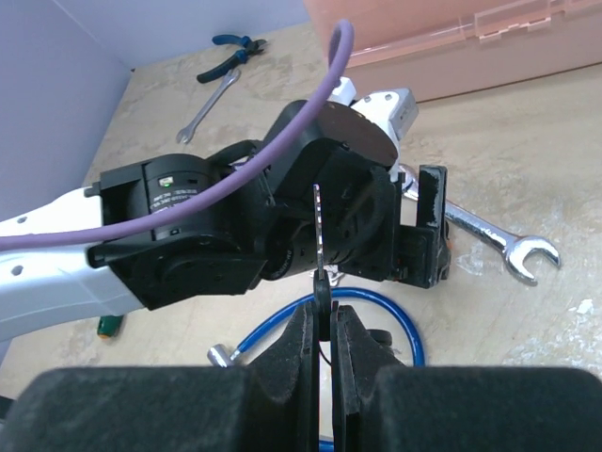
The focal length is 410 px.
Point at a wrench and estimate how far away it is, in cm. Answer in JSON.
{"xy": [185, 134], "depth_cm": 73.4}
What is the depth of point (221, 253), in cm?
22.3
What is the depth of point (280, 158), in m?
0.221
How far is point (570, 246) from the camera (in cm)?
40.3
